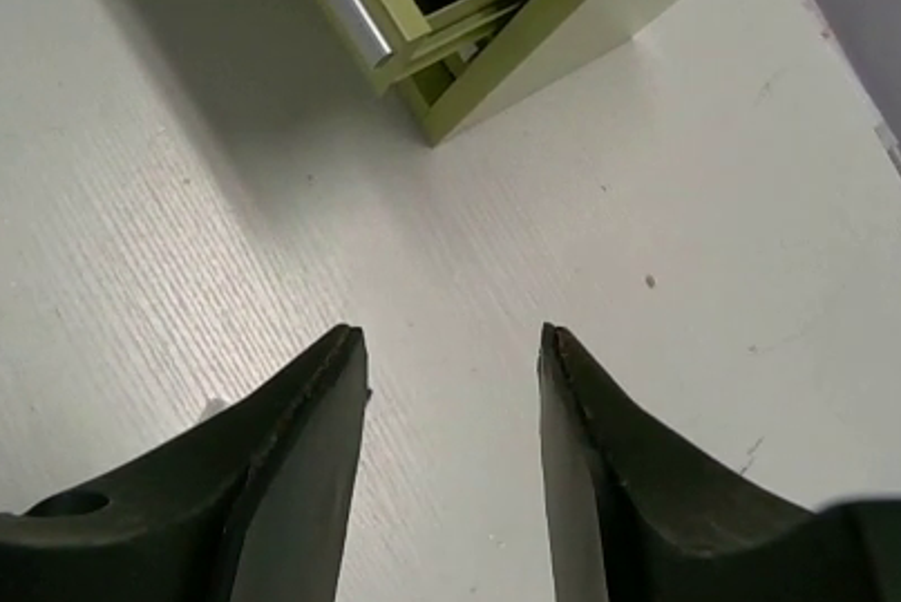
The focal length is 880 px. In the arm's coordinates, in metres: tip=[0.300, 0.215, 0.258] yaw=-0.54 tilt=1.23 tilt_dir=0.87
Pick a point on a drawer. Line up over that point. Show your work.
Drawer: pixel (405, 7)
Spot straight below the gripper: (229, 454)
Gap right in the image ≈ 0.021 m
Gap up in the image ≈ 0.130 m
Image right, in the arm's axes = (cos(yaw), sin(yaw)) = (cos(-0.54), sin(-0.54)) = (0.858, -0.514)
Image up, in the arm's axes = (-sin(yaw), cos(yaw)) = (0.514, 0.858)
Move = gap right * image right + gap up * image up = 0.021 * (0.858, -0.514) + 0.130 * (0.514, 0.858) = (0.085, 0.101) m
Target = tip + move = (0.300, 0.215) + (0.085, 0.101) = (0.385, 0.316) m
Length of the move = sqrt(0.085^2 + 0.101^2) = 0.132 m
Lined up before the move (within 0.02 m)? 0.132 >= 0.02, so no
